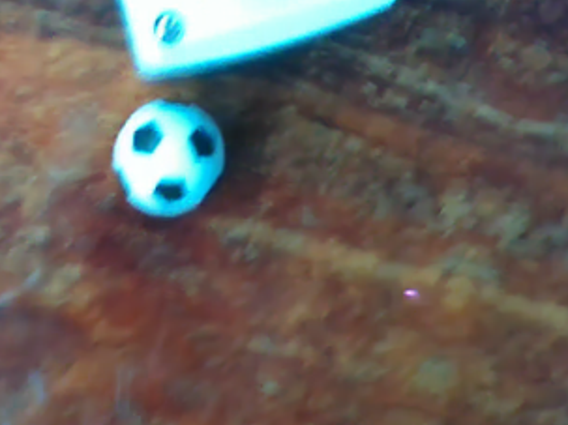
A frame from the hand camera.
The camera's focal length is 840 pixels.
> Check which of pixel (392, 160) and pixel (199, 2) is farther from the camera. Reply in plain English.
Of pixel (392, 160) and pixel (199, 2), the one farther from the camera is pixel (392, 160).
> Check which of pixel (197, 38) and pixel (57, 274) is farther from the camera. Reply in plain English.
Of pixel (197, 38) and pixel (57, 274), the one farther from the camera is pixel (57, 274).
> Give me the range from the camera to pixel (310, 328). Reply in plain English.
Pixel (310, 328) has a depth from the camera of 307mm.
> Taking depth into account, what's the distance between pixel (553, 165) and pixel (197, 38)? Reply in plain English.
The segment joining pixel (553, 165) and pixel (197, 38) has a length of 156mm.
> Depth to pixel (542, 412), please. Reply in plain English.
The camera is separated from pixel (542, 412) by 326mm.
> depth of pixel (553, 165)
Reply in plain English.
From the lens, pixel (553, 165) is about 317mm away.
